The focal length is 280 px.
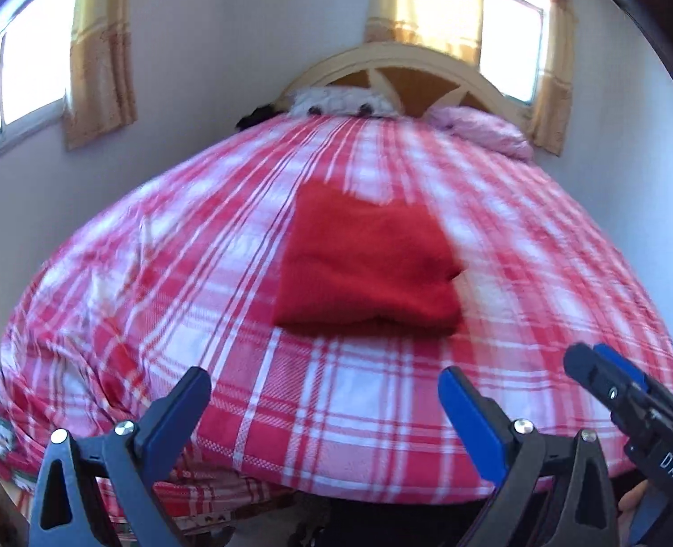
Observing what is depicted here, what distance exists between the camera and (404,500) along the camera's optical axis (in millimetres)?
133

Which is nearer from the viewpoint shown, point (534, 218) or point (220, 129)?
point (534, 218)

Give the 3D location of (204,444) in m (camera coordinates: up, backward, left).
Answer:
(-0.117, -0.146, 0.090)

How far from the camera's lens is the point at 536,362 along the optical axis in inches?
8.73

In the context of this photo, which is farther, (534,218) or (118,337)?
(534,218)

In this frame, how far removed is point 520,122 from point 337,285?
1.868 m

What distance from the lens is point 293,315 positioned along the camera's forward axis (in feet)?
0.754

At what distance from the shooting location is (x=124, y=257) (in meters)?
0.272

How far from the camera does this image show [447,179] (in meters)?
0.613

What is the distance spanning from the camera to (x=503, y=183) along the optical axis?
0.695 meters

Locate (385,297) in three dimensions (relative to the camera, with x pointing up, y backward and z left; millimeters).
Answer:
(-22, -254, -47)

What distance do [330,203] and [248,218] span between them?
11.4 cm

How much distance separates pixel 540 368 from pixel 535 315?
0.288ft

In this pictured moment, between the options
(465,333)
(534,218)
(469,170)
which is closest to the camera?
(465,333)

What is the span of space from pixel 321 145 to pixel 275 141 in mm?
133

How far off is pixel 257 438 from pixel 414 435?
0.357 feet

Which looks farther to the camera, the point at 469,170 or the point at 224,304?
the point at 469,170

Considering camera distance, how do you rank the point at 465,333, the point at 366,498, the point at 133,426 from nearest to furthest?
the point at 133,426 → the point at 366,498 → the point at 465,333

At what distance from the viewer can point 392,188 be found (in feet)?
1.650

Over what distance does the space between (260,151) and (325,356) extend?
0.581 meters

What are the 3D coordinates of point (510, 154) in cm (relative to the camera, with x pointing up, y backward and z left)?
(62.3, -110.4, -89.8)

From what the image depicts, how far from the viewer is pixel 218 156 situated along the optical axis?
1.913 ft

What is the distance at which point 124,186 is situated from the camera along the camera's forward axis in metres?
0.976
